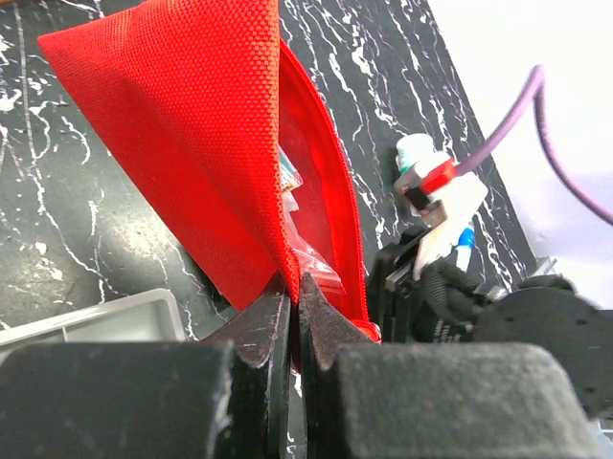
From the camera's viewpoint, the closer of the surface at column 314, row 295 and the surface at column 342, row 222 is the surface at column 314, row 295.
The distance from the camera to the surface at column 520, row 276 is 62 cm.
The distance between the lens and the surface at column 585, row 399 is 15 cm.
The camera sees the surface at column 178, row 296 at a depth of 31 cm.
